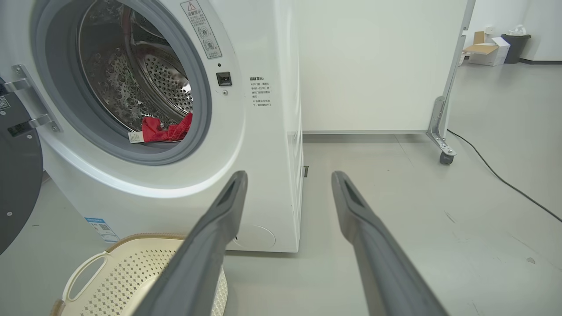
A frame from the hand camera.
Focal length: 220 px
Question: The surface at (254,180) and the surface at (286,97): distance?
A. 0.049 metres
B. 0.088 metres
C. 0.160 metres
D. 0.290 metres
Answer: C. 0.160 metres

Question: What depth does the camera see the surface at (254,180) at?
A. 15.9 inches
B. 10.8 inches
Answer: A. 15.9 inches

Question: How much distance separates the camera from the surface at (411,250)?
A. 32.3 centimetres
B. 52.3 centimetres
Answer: B. 52.3 centimetres

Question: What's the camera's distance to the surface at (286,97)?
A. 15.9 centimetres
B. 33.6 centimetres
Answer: B. 33.6 centimetres

